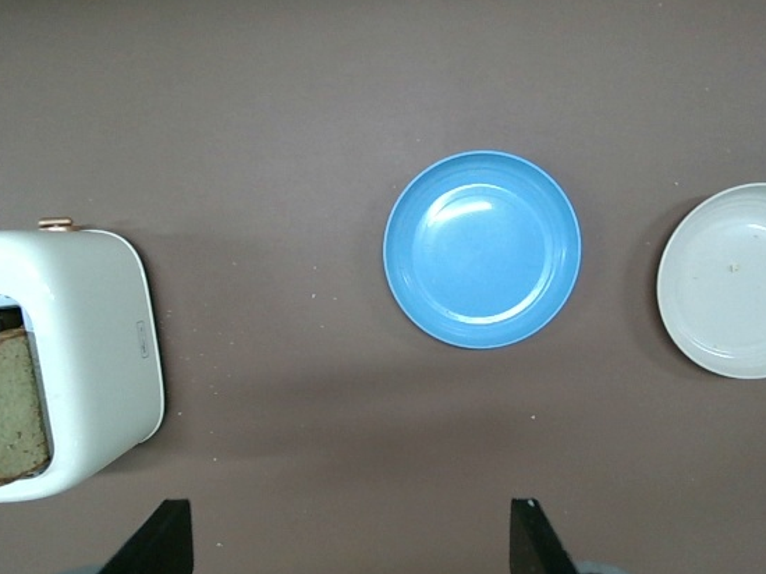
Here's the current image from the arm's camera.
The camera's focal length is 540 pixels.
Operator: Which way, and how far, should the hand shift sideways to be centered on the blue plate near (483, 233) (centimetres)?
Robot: right by 10.9 cm
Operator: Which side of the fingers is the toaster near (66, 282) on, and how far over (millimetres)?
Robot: left by 252 mm
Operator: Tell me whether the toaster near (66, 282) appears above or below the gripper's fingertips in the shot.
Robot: above
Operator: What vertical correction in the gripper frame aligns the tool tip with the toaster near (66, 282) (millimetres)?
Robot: up by 57 mm
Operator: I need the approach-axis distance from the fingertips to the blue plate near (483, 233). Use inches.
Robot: 15.9 in
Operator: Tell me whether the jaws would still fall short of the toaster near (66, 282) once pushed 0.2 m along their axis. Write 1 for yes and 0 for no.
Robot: 1
